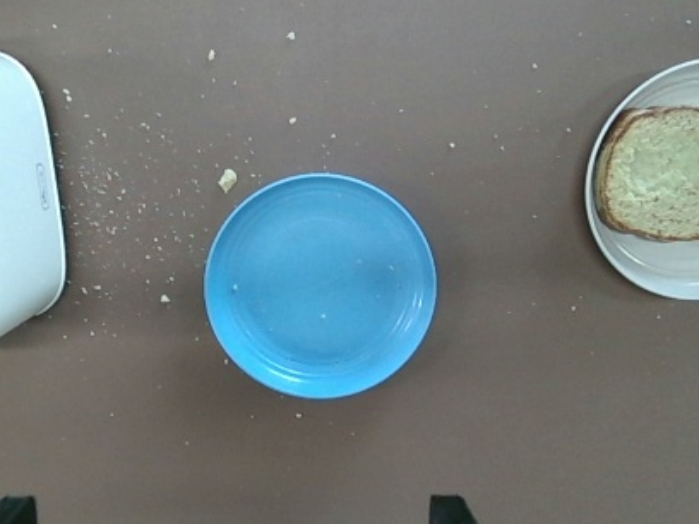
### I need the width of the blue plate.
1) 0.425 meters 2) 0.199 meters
2)

